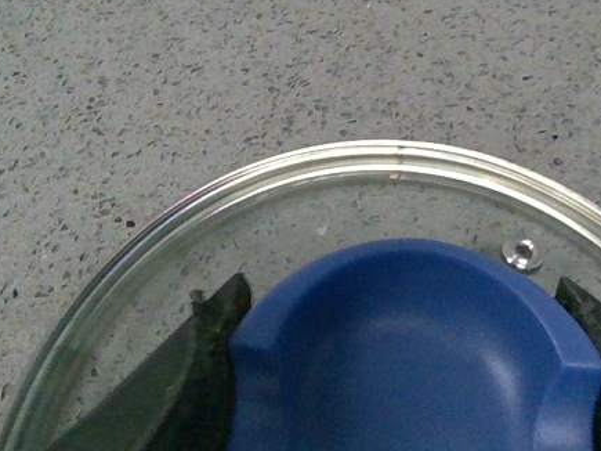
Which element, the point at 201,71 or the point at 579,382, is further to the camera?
the point at 201,71

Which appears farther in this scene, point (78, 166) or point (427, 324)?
point (78, 166)

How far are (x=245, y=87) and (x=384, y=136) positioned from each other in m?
0.050

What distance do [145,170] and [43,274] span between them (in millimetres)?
40

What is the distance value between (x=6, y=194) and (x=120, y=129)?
3.8 cm

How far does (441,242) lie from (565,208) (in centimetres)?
7.2

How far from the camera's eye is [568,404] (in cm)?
7.4

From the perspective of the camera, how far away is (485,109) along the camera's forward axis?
168 mm

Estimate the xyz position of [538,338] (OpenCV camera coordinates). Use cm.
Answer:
(3.4, 1.6, 7.7)

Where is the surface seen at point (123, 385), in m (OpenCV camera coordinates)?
(-0.023, 0.020, 0.074)

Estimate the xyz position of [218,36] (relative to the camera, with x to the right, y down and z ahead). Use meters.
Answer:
(-0.029, -0.067, 0.195)

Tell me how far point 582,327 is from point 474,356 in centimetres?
1.8

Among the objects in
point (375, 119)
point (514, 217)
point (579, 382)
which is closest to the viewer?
point (579, 382)

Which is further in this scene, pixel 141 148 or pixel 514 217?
pixel 141 148

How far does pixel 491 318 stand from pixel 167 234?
0.297 ft

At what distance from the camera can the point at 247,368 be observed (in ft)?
0.263

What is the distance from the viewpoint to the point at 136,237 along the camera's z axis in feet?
0.483

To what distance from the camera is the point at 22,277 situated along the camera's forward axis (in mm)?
154

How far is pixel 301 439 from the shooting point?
0.267 feet

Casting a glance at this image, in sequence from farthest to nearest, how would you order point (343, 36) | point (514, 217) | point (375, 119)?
point (343, 36)
point (375, 119)
point (514, 217)

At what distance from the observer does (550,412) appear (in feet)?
0.245

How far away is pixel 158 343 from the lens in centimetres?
13.8

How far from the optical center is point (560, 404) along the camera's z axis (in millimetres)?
74
